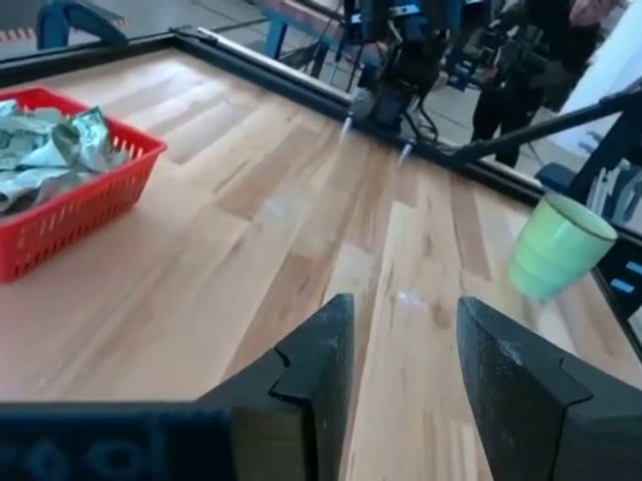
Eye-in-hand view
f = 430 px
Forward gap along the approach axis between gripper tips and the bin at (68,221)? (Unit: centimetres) 16.7 centimetres or so.
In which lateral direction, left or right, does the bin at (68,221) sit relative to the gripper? Left, I think.
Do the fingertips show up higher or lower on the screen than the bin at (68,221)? The fingertips are lower in the picture.
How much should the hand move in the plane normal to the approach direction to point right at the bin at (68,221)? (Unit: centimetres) It's 20.6 centimetres to the left and 2.5 centimetres down in the gripper's frame.
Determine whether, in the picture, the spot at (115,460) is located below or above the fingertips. The spot at (115,460) appears below the fingertips in the picture.
